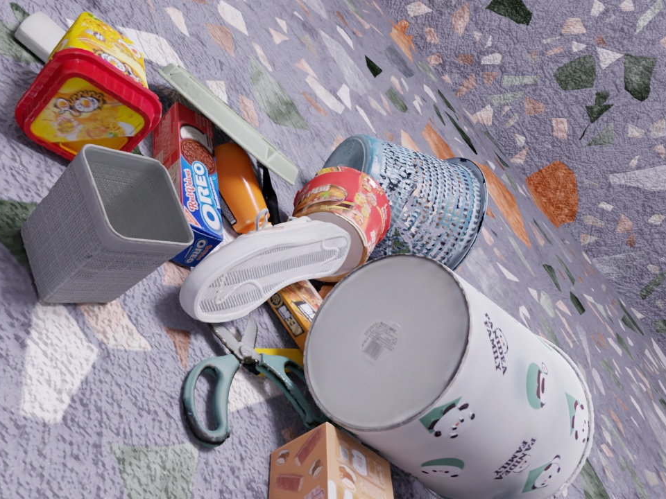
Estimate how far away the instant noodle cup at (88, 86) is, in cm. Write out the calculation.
Edges: (83, 12), (82, 147)
Physical size ≈ 13.7 cm
Size in the image = √((83 - 82)² + (147 - 12)²) = 135 px
Focal length ≈ 640 px
Depth = focal length · physical size / size in the image = 640 · 13.7 / 135 = 64.9 cm
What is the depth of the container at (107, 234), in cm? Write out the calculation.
Edges: (20, 234), (193, 234)
Physical size ≈ 14.5 cm
Size in the image = 193 - 20 = 173 px
Depth = focal length · physical size / size in the image = 640 · 14.5 / 173 = 53.6 cm
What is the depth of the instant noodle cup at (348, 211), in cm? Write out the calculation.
Edges: (338, 166), (338, 281)
Physical size ≈ 15.5 cm
Size in the image = 281 - 166 = 115 px
Depth = focal length · physical size / size in the image = 640 · 15.5 / 115 = 86.3 cm
